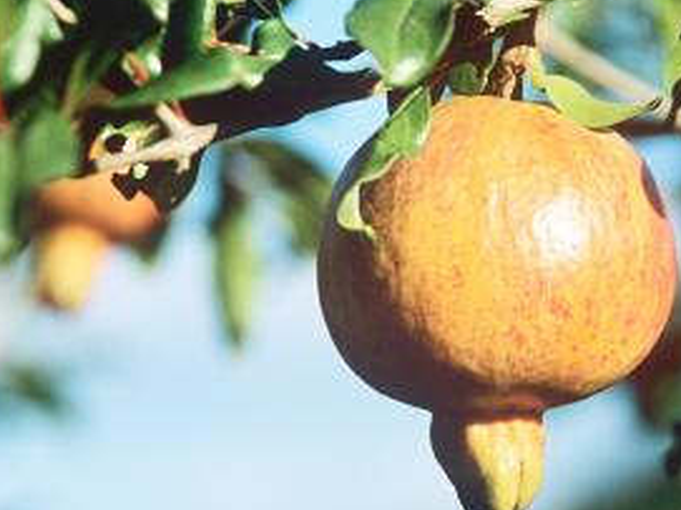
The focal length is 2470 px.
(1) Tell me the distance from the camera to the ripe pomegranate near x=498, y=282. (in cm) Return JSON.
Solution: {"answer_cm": 50.0}
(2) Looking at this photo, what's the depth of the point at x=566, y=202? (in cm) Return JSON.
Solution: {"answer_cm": 50.8}
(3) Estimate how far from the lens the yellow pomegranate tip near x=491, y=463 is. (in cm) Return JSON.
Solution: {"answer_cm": 52.5}
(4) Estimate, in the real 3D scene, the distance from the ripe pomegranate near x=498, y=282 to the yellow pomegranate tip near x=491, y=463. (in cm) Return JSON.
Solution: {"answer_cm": 4.6}
